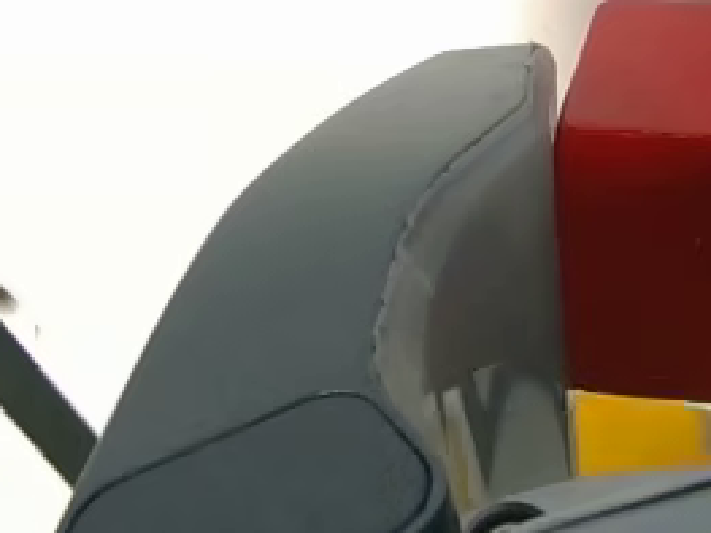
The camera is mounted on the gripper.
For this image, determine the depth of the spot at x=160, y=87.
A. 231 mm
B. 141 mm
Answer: A
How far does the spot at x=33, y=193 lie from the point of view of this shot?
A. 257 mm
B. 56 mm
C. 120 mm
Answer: A
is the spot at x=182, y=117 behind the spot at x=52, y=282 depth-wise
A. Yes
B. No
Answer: B
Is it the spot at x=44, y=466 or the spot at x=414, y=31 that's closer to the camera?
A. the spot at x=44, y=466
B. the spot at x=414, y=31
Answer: B
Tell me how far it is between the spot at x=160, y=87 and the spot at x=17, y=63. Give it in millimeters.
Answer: 31 mm.
